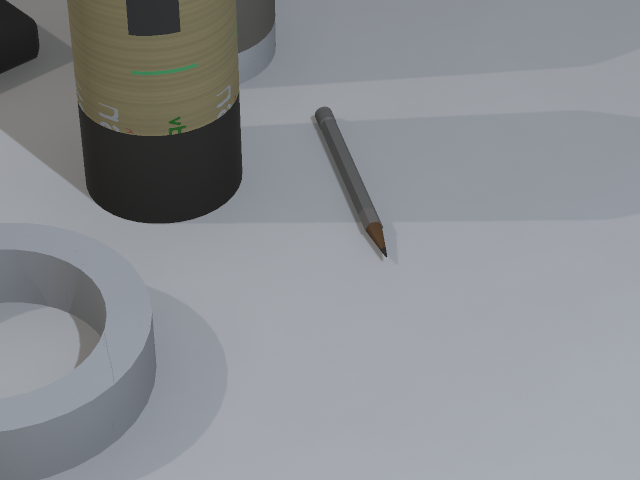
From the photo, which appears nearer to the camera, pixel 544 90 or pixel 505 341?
pixel 505 341

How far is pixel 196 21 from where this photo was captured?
67.8 cm

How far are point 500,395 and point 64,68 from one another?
0.258 metres

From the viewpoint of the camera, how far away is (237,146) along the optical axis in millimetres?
732

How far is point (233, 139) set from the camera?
2.381ft

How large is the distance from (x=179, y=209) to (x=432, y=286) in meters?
0.100

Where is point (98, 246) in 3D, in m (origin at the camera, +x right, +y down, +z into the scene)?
(-0.077, 0.002, 0.678)

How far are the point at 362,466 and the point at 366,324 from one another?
6.9 centimetres

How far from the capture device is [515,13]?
0.839 meters

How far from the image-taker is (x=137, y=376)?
0.636 meters

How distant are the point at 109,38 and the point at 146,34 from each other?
1.4cm

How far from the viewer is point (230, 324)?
682mm

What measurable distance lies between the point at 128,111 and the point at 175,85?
20 millimetres

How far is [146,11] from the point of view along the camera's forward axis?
0.669 meters

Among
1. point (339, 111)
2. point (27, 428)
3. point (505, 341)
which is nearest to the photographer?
point (27, 428)

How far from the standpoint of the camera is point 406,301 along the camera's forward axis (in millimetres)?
691

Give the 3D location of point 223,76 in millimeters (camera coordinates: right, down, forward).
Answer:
(-35, -59, 702)

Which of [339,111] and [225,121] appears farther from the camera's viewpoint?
[339,111]

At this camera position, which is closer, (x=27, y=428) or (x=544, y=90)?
(x=27, y=428)

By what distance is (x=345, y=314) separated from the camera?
68.5 centimetres

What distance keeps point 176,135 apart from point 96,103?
0.031 meters

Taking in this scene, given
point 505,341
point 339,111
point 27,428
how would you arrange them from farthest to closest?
point 339,111 > point 505,341 > point 27,428

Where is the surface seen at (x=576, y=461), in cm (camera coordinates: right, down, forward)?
(8.2, 7.1, 62.8)
